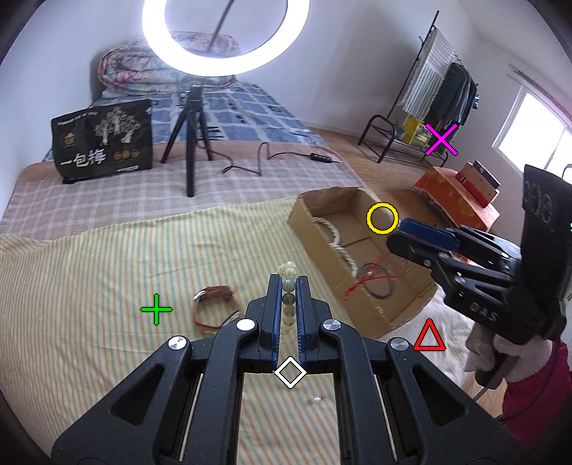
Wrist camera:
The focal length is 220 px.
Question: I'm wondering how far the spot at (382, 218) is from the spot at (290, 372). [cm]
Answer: Close to 32.3 centimeters.

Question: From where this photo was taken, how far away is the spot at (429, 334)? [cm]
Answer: It's 30.3 centimeters away.

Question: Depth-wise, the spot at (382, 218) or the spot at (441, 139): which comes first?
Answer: That's the spot at (382, 218).

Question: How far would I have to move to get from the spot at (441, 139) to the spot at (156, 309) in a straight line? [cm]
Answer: roughly 274.5 centimeters

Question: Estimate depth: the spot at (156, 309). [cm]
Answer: The spot at (156, 309) sits about 21.9 centimeters away.

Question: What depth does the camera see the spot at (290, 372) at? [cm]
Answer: It's 22.0 centimeters away.

